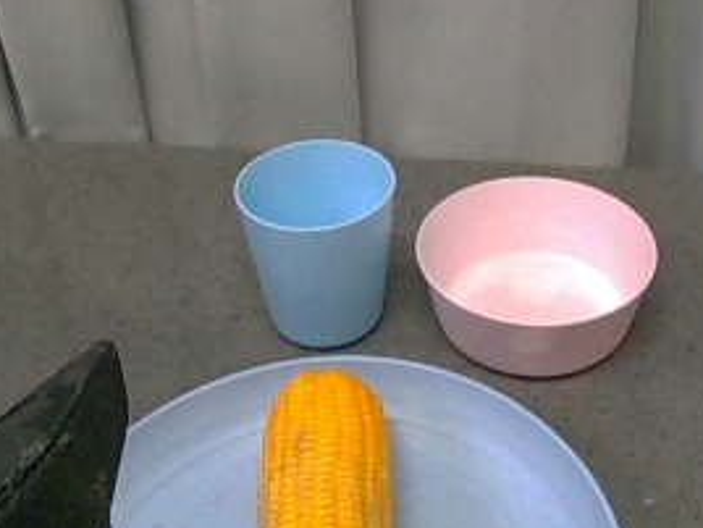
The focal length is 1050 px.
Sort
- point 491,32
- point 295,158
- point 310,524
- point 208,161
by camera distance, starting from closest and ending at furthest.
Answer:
point 310,524
point 295,158
point 491,32
point 208,161

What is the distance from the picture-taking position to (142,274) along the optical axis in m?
0.60

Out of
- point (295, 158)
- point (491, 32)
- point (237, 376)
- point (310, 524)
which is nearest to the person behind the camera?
point (310, 524)

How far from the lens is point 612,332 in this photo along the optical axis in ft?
1.63

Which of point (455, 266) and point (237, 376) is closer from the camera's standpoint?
point (237, 376)

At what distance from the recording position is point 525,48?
61.3cm

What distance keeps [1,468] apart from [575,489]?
369 millimetres

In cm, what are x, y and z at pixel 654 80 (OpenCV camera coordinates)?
(19.4, -11.7, 64.5)

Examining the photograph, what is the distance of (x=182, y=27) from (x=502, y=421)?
1.121ft

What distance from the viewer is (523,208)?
0.57 metres

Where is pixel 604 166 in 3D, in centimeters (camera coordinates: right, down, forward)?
(16.5, -6.3, 66.6)

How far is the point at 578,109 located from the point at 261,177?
0.22 meters

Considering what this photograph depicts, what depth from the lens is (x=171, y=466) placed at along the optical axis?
0.46 meters

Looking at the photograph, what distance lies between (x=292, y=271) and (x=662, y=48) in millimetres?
291

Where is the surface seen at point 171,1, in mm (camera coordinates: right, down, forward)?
(-112, -164, 649)

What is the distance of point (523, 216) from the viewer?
57.2 centimetres

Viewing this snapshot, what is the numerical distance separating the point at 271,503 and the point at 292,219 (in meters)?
0.18

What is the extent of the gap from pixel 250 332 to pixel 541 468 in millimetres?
181

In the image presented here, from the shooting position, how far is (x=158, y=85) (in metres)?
0.69

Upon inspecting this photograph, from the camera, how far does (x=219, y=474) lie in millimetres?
469

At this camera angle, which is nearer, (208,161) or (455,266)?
(455,266)

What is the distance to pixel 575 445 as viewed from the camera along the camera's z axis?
47.9 centimetres
